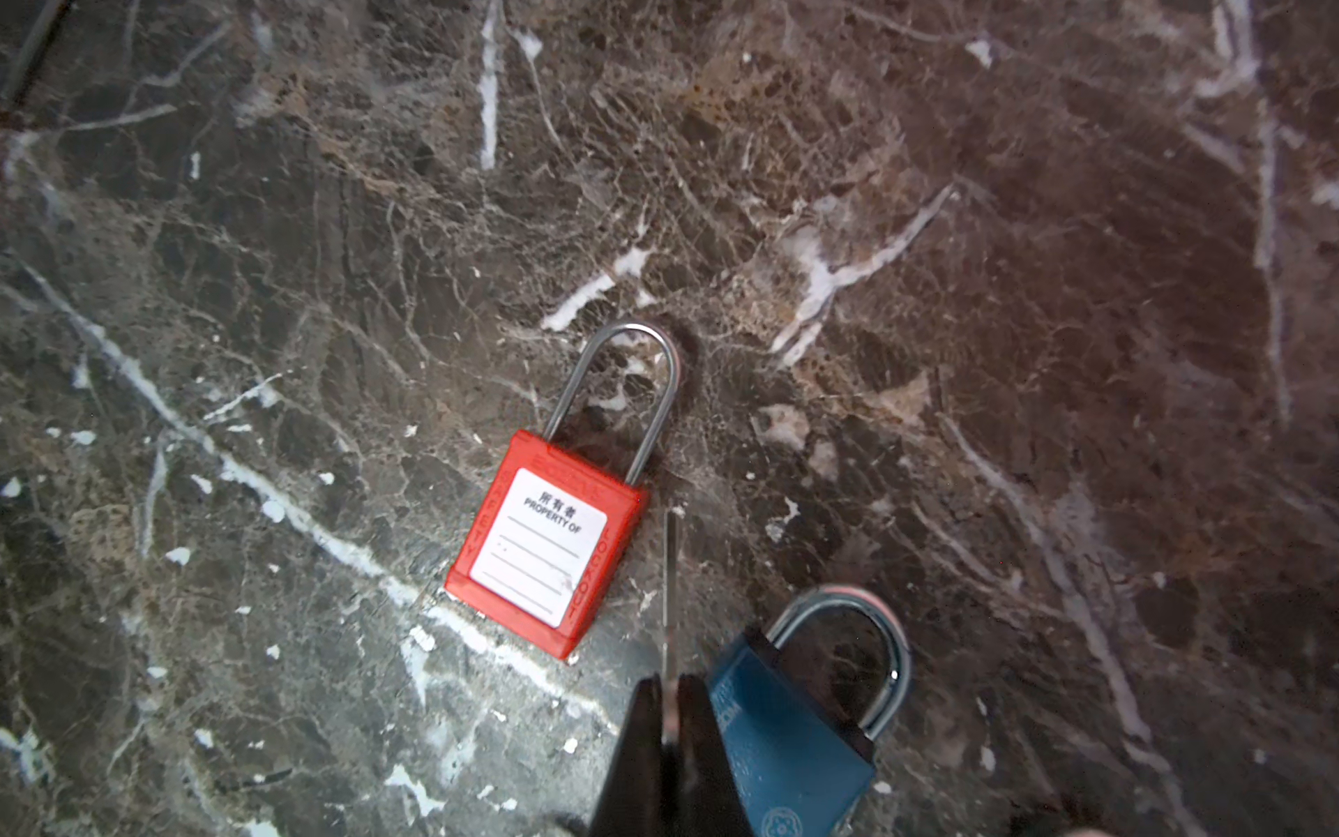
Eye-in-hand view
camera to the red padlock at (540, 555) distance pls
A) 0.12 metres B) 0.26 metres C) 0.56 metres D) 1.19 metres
A) 0.12 metres
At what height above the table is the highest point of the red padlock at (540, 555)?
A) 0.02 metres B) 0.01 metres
A) 0.02 metres
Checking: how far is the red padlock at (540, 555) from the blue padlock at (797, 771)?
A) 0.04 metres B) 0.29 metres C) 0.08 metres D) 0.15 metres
C) 0.08 metres
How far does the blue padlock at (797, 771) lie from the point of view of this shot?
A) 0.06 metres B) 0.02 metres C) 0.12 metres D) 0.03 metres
C) 0.12 metres
